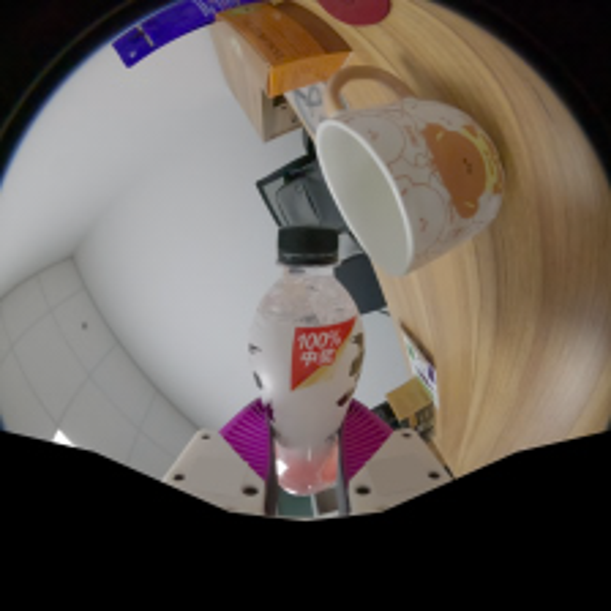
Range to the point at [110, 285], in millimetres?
About 1411mm.
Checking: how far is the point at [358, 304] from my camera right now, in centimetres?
About 145.3cm.
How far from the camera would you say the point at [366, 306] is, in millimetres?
About 1458mm.
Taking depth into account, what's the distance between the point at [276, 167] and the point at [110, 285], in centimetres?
About 154.9cm.
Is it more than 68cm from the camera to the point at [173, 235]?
Yes.
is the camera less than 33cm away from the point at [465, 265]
Yes.
